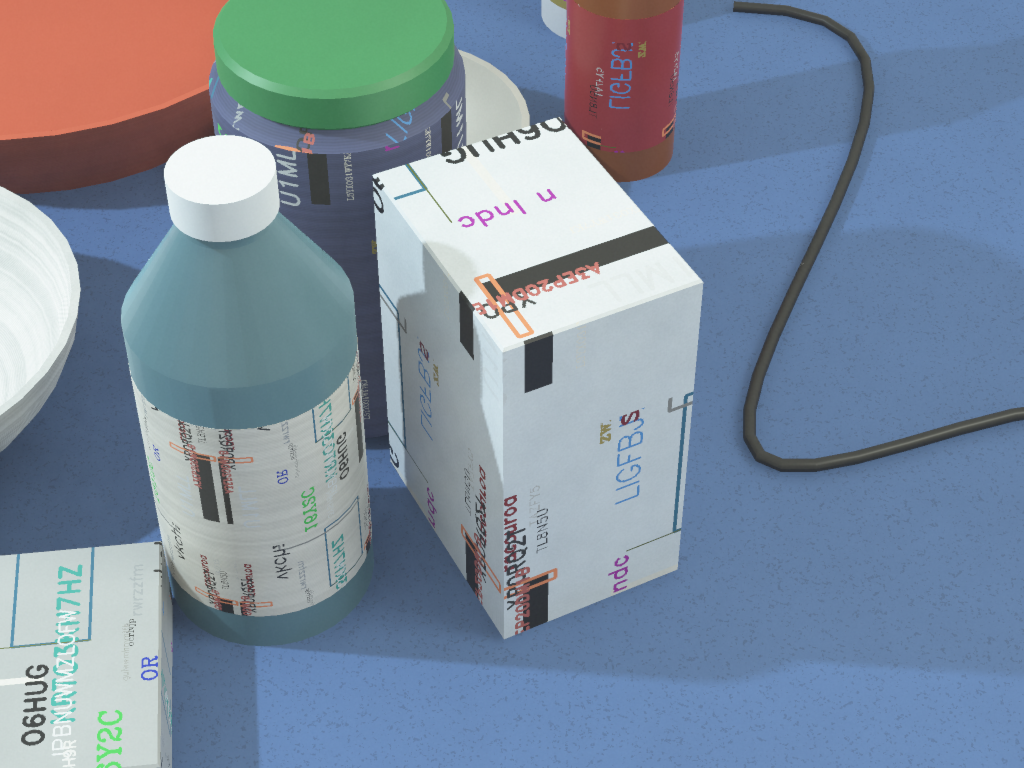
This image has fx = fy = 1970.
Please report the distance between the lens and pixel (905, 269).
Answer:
Close to 0.752 m.
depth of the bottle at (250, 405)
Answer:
That's 0.549 m.
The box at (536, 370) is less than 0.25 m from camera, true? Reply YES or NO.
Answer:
NO
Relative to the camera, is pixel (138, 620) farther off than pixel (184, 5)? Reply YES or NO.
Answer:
NO
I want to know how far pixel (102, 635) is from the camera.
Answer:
Depth: 0.590 m.
